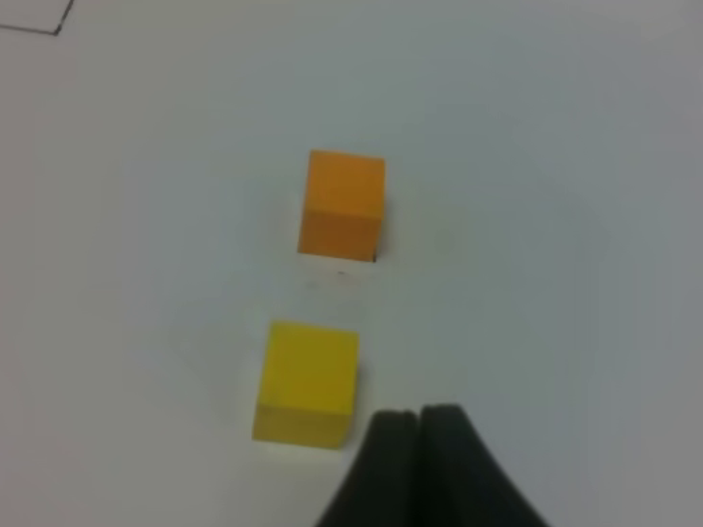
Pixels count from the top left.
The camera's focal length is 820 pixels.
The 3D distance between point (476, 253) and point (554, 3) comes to 268 millimeters.
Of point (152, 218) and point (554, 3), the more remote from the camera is point (554, 3).
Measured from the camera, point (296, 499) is 366 millimeters away.
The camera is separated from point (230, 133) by 489 millimeters.
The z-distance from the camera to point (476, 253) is 467 millimeters.
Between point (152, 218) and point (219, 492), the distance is 155 millimeters.
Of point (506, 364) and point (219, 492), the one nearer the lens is point (219, 492).
